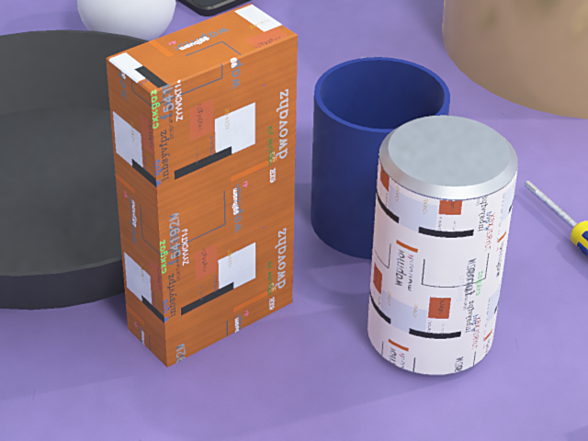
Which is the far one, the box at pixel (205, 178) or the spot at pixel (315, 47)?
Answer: The spot at pixel (315, 47)
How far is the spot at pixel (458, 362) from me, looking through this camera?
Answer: 27.7 in
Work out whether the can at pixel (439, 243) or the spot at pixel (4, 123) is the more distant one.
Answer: The spot at pixel (4, 123)
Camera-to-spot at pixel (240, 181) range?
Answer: 26.6 in
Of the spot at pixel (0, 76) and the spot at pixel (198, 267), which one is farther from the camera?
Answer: The spot at pixel (0, 76)
